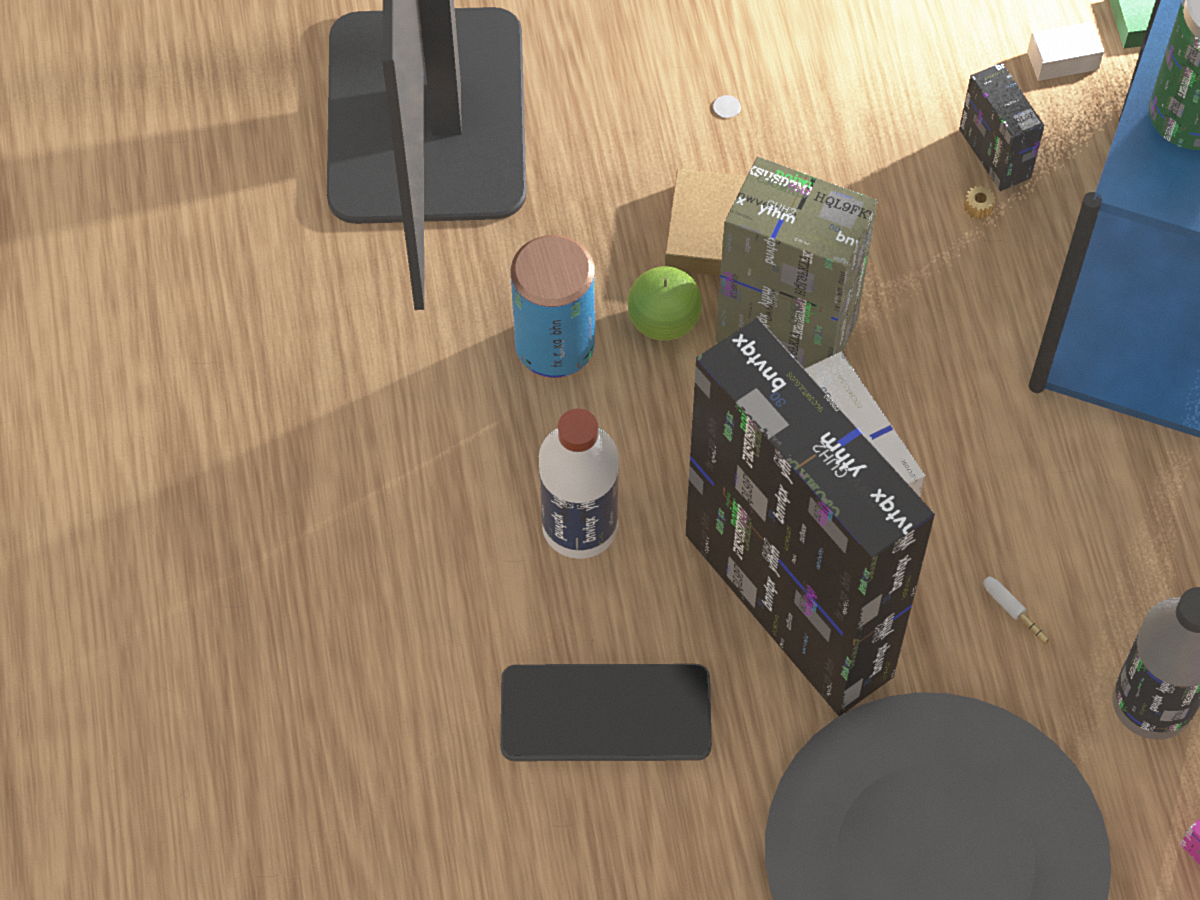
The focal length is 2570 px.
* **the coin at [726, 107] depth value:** 2.24 metres
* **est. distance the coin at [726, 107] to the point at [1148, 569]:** 0.55 metres
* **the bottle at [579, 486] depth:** 1.93 metres
